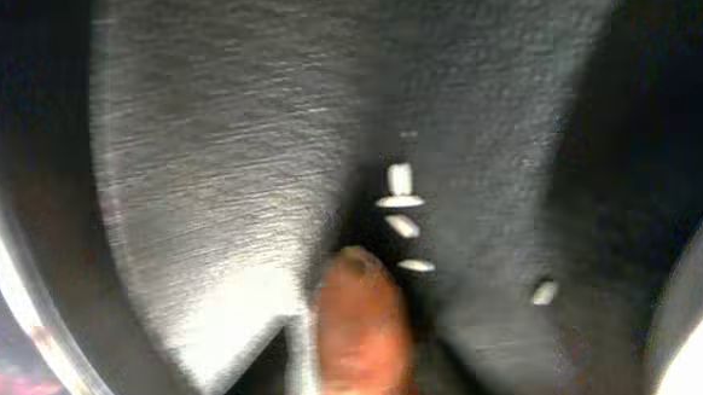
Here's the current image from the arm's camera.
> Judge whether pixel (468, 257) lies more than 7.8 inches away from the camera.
No.
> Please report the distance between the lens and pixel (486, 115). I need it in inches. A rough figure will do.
I'd say 3 inches.
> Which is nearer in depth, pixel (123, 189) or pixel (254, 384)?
Pixel (254, 384) is closest.
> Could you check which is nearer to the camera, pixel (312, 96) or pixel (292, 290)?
Pixel (312, 96).
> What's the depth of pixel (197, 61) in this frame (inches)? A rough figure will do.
The depth is 3 inches.
